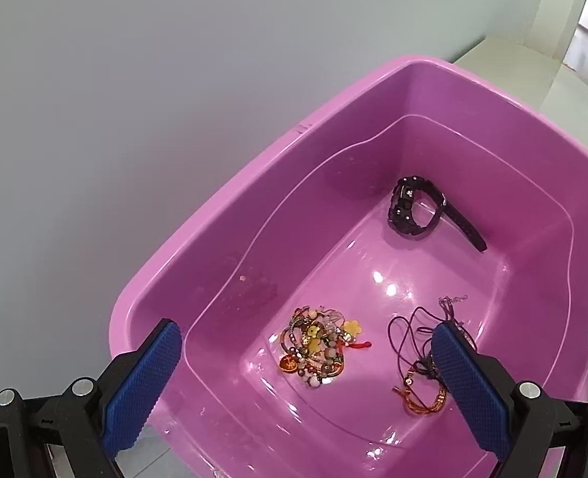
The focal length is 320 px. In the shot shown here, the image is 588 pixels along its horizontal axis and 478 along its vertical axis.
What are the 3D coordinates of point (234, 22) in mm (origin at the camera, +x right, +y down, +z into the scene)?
(-51, -178, 213)

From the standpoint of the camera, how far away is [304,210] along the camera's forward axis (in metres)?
0.256

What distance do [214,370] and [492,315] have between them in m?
0.300

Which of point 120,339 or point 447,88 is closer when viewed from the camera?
point 120,339

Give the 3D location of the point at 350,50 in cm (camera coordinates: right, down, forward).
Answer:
(6.8, -23.1, 33.3)

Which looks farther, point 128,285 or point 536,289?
point 536,289

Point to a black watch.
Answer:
(430, 211)

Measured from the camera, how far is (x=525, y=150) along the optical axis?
0.747 feet

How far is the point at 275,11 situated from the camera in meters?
0.229

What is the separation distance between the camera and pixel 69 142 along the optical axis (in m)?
0.178

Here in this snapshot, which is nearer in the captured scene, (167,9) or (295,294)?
(167,9)

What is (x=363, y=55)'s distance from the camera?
1.167 ft

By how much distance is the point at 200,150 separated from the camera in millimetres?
283

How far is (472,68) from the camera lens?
0.532 metres

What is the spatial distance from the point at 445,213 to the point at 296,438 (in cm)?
30.4

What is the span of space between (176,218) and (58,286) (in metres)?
0.144

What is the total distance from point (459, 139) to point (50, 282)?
1.386 feet

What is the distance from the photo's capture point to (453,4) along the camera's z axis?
412 mm
